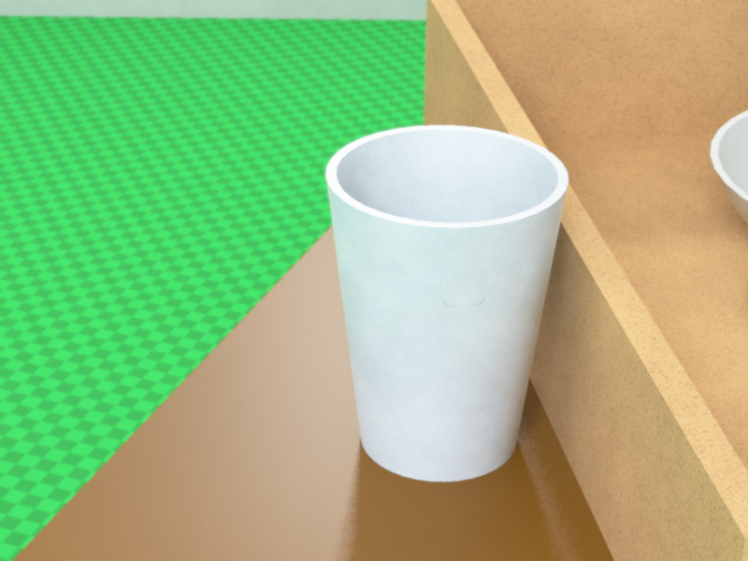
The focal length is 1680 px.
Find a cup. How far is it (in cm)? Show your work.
Location: (443, 290)
Edge pixels: (389, 469), (457, 126)
Apparent size = √((457 − 389)² + (469 − 126)²) = 350 px
Real size ≈ 11.5 cm
Depth = focal length × real size ÷ apparent size = 1680 × 11.5 ÷ 350 = 55.2 cm
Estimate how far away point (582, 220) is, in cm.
54.8
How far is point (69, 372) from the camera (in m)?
1.970
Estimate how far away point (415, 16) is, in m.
3.042
